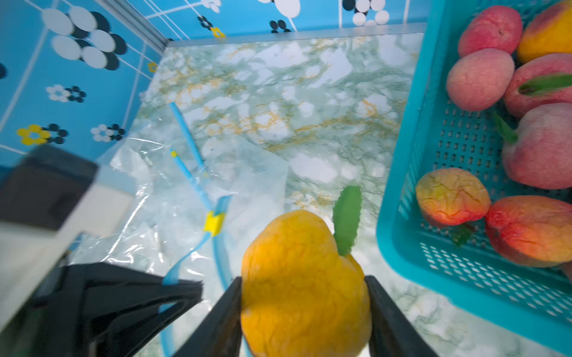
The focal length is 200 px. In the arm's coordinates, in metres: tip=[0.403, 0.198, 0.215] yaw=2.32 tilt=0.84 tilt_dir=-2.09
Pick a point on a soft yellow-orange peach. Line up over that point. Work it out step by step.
Soft yellow-orange peach: pixel (297, 247)
Spot straight below the gripper: (298, 288)
Error right in the picture: about 0.006 m
Error up in the picture: about 0.016 m
Picture right, in the arm's axes = (cos(yaw), sin(yaw)) = (cos(2.32), sin(2.32)) = (-0.681, 0.732)
Picture up, in the arm's axes = (-sin(yaw), cos(yaw)) = (-0.732, -0.681)
Move = error right * picture right + error up * picture up = 0.006 * (-0.681, 0.732) + 0.016 * (-0.732, -0.681) = (-0.016, -0.007) m
New position = tip + move = (0.403, 0.198) + (-0.016, -0.007) = (0.387, 0.191) m
Length of the move = sqrt((-0.016)^2 + (-0.007)^2) = 0.017 m
Lined up to begin with (within 0.02 m)? 0.017 < 0.02, so yes
